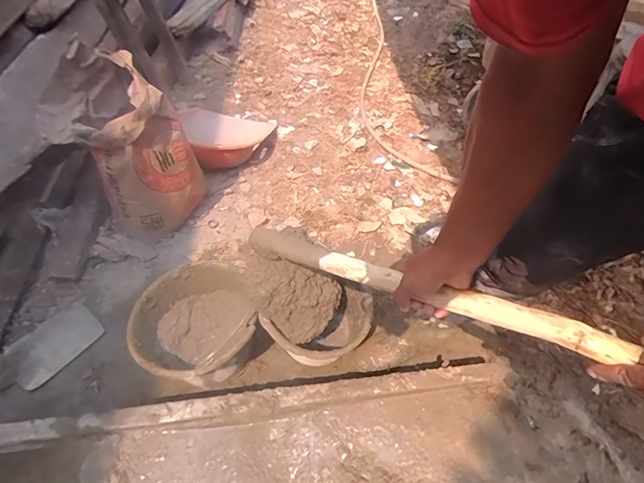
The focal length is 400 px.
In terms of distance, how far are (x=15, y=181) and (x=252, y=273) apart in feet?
2.478

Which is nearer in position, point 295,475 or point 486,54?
point 295,475

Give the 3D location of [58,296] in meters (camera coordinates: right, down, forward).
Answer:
(-0.794, 0.166, 1.196)

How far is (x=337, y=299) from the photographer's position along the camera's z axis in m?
0.926

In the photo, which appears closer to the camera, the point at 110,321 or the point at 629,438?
the point at 629,438

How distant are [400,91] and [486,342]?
128.1cm

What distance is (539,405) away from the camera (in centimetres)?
97.3

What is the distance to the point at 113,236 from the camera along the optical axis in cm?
127.8

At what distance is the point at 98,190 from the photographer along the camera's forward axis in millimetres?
1328

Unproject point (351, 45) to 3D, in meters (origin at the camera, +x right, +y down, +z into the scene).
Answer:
(0.162, -1.086, 2.196)

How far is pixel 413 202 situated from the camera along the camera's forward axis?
143.3 centimetres

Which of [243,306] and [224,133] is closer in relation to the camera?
[243,306]

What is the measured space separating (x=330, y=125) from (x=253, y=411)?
49.27 inches

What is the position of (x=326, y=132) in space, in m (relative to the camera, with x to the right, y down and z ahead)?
(0.021, -0.464, 1.695)

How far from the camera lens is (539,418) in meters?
0.948

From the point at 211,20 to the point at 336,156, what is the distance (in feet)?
3.961

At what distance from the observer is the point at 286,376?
104.1 centimetres

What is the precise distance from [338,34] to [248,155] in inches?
47.00

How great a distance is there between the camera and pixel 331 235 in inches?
52.93

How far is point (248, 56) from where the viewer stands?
2117 mm

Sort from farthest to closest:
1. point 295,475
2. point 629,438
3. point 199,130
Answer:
point 199,130, point 629,438, point 295,475

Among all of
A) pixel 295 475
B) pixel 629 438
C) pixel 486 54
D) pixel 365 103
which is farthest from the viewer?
pixel 486 54

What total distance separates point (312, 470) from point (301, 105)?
1507 millimetres
